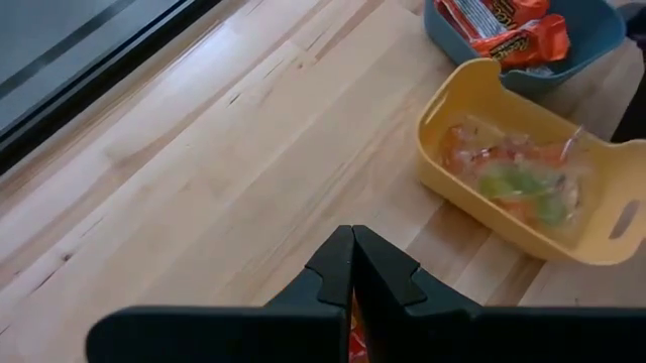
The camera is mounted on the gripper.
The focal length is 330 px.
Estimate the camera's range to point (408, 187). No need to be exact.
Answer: Around 11 inches.
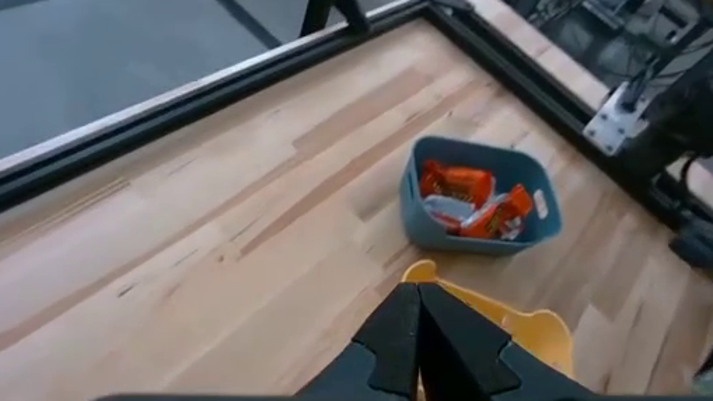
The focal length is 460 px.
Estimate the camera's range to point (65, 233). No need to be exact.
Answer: Around 14 inches.
